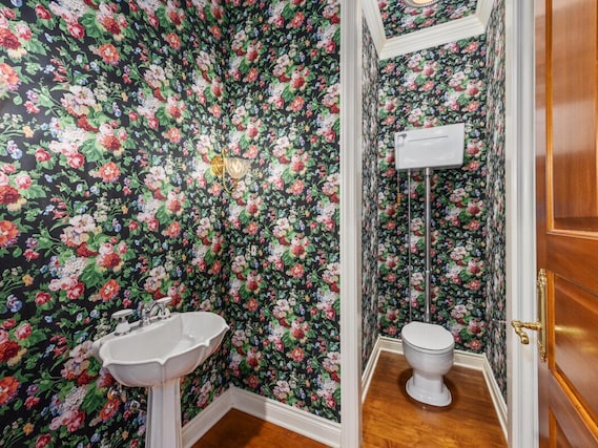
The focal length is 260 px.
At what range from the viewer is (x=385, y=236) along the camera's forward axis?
268cm

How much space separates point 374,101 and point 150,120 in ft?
6.11

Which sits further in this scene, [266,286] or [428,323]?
[428,323]

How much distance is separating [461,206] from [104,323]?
2.73 meters

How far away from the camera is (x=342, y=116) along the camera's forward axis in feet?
5.06

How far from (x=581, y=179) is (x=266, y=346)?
172cm

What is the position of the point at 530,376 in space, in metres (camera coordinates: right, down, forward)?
(1.02, 0.68, 1.22)

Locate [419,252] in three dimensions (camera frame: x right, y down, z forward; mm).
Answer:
(1139, 269, 2566)

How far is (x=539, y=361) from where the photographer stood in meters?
0.86

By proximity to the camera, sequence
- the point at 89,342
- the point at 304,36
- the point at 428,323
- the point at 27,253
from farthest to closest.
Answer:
the point at 428,323 → the point at 304,36 → the point at 89,342 → the point at 27,253

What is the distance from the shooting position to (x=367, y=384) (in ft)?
7.05

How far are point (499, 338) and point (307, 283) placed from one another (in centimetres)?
135

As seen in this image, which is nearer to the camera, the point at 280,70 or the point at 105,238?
the point at 105,238

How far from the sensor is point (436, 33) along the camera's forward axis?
244 cm

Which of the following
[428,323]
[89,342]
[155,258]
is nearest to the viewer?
[89,342]

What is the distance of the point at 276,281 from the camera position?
1.74 metres

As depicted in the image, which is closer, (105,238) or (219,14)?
(105,238)

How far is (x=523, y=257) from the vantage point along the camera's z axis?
1263 millimetres

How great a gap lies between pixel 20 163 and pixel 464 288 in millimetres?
3025

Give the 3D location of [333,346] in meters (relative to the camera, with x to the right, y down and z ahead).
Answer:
(0.20, 0.74, 1.60)

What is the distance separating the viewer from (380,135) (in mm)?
2682

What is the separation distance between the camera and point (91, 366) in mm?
1129

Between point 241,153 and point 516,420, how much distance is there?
2089 millimetres
